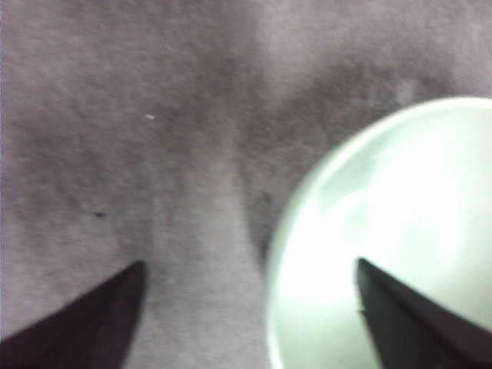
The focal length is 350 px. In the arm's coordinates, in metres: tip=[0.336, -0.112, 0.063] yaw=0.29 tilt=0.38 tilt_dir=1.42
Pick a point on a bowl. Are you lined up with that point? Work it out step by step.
Bowl: pixel (400, 223)
Spot straight below the gripper: (254, 268)
Gap right in the picture ≈ 0.080 m
Gap up in the picture ≈ 0.010 m
Picture right, in the arm's axes = (cos(yaw), sin(yaw)) = (cos(0.29), sin(0.29)) = (0.958, 0.286)
Picture up, in the arm's axes = (-sin(yaw), cos(yaw)) = (-0.286, 0.958)
Move = gap right · picture right + gap up · picture up = 0.080 · (0.958, 0.286) + 0.010 · (-0.286, 0.958) = (0.074, 0.032) m
Goal = tip + move = (0.336, -0.112) + (0.074, 0.032) = (0.410, -0.080) m
Distance to move = √(0.074² + 0.032²) = 0.081 m
Lined up (within 0.02 m)? 0.081 ≥ 0.02, so no
